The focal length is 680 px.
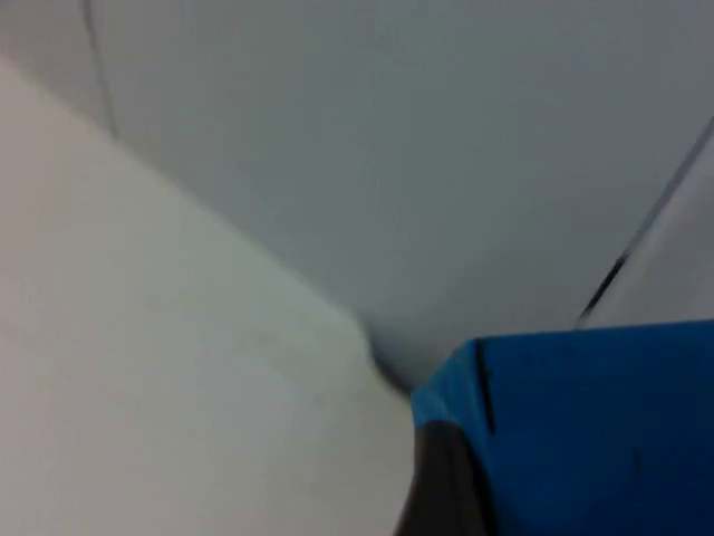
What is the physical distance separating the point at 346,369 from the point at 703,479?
1.298 feet

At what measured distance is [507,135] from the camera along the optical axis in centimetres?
30.8

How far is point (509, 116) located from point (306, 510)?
26.3cm

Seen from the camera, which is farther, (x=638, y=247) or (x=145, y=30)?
(x=145, y=30)

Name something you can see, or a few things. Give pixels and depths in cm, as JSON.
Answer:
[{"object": "blue block", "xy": [580, 426], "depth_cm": 9.2}]

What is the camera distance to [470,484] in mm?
89

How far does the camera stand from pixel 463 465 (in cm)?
9.6

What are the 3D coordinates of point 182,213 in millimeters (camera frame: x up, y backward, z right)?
(59, -545, -139)

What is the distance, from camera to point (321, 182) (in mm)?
425

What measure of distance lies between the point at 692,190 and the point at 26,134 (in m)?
0.52

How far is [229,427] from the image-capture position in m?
0.45

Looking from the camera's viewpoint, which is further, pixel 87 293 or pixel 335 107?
pixel 87 293

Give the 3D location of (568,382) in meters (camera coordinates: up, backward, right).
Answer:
(-0.013, -0.095, 0.029)

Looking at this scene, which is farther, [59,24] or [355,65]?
[59,24]

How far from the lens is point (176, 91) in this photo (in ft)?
1.53

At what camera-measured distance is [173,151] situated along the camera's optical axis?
52.7 centimetres

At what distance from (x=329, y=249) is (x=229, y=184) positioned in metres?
0.10

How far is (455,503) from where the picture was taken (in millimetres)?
84
